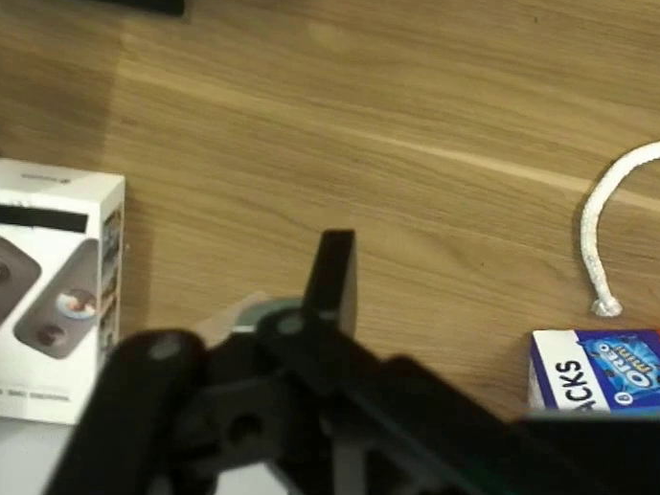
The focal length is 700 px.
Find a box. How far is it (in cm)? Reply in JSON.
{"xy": [38, 228], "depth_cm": 56.9}
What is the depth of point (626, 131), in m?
0.615
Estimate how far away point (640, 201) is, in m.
0.641
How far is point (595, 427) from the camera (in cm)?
9.5
